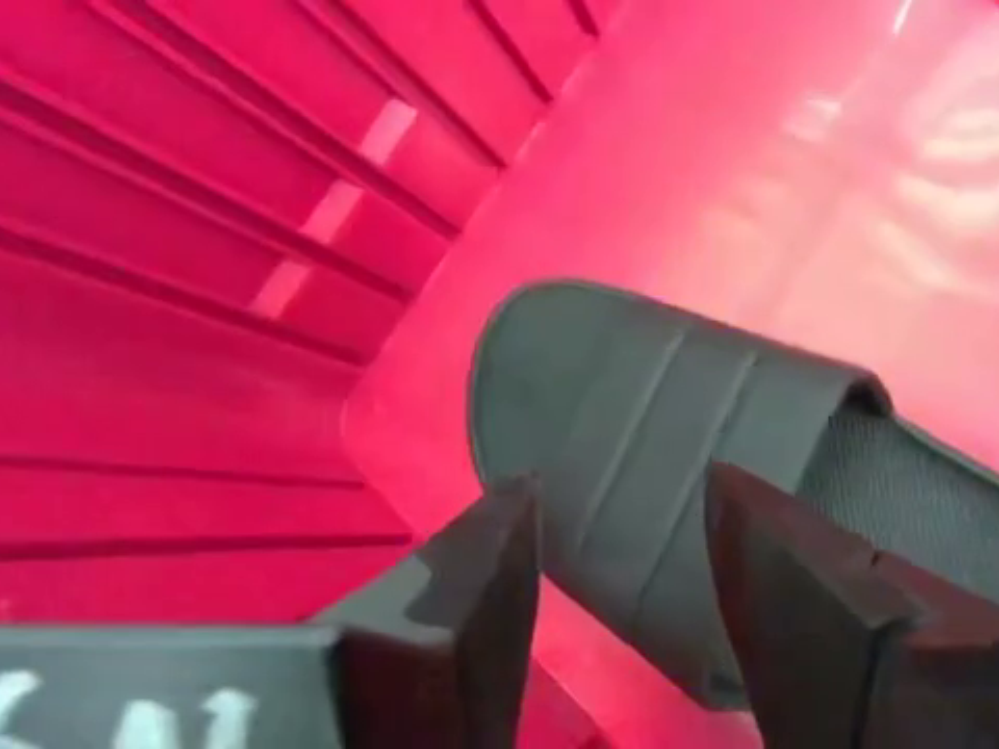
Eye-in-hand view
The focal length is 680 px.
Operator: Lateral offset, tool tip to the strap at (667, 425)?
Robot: 0.6 in right
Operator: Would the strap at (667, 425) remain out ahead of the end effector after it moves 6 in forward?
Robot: Nope
